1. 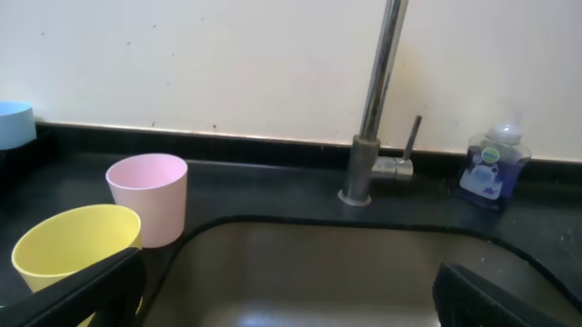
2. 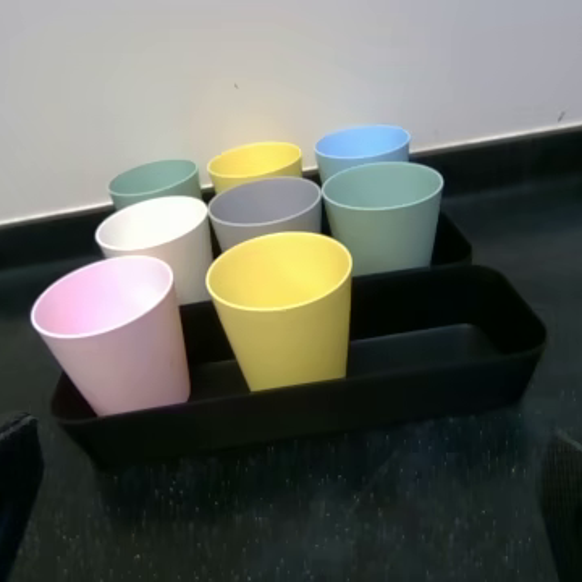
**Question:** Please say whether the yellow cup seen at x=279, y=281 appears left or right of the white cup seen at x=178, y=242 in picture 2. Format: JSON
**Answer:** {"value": "right"}

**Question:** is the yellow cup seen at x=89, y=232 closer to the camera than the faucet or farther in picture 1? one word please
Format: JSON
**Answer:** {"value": "closer"}

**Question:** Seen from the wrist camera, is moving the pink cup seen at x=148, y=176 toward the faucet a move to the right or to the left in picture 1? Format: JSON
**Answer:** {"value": "right"}

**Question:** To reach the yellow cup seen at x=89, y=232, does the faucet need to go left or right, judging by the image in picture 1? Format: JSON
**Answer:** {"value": "left"}

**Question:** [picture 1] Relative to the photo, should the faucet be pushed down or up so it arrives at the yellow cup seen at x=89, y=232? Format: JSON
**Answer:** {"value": "down"}

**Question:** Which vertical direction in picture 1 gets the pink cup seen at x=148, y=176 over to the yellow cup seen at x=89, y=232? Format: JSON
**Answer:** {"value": "down"}

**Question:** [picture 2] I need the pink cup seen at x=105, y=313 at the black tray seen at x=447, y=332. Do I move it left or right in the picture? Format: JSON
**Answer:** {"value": "right"}

